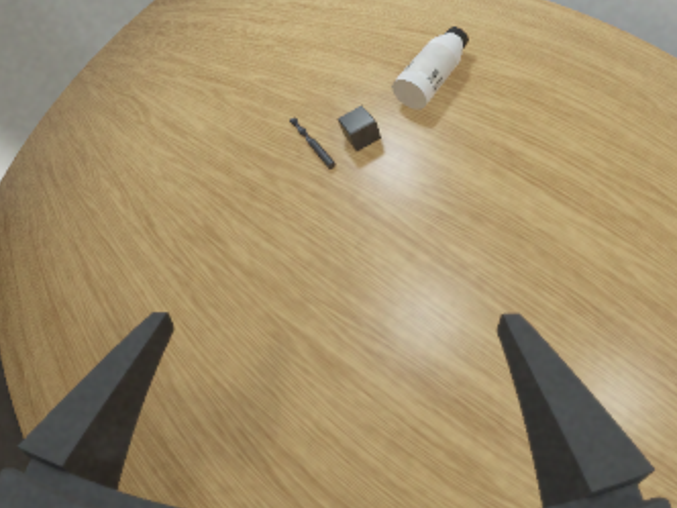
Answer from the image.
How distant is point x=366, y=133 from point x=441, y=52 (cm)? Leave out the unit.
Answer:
12.9
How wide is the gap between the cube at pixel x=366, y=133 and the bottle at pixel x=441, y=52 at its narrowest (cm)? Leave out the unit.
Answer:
4.0
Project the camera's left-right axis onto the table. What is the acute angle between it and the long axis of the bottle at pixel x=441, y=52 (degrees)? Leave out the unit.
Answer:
54
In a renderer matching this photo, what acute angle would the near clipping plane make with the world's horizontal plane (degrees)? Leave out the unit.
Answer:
29
